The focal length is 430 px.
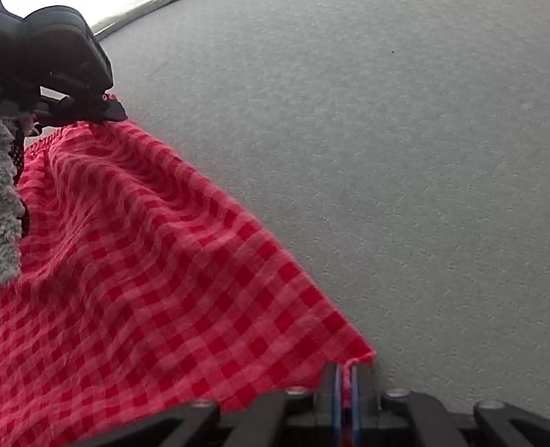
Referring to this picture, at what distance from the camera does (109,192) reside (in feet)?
0.84

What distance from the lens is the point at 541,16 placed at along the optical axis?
27.5cm

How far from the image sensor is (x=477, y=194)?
0.20 meters

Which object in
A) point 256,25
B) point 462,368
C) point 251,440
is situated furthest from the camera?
point 256,25

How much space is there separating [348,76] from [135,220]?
0.557ft

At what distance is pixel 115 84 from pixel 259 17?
0.16 meters

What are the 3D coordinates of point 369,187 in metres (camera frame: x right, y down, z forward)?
(0.049, -0.019, 0.224)

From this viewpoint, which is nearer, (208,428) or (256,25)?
(208,428)

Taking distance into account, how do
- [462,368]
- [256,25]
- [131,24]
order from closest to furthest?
[462,368] < [256,25] < [131,24]

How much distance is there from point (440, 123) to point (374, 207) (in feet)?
0.23

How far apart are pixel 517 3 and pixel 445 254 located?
261mm

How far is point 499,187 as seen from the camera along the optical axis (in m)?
0.20

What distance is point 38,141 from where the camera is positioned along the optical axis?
359 millimetres

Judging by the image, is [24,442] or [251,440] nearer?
[251,440]

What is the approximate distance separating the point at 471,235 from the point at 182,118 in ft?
0.75

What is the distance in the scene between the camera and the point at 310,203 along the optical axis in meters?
0.23

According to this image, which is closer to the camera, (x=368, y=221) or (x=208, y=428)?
(x=208, y=428)

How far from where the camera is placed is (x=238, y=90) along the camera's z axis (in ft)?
1.05

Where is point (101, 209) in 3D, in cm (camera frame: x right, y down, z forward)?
(-10.8, -1.0, 25.5)

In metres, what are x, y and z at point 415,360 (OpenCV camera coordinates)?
(0.056, 0.055, 0.163)

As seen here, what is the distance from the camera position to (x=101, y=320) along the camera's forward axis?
216 millimetres

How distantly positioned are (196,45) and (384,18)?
180 mm

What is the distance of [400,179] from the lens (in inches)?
8.67
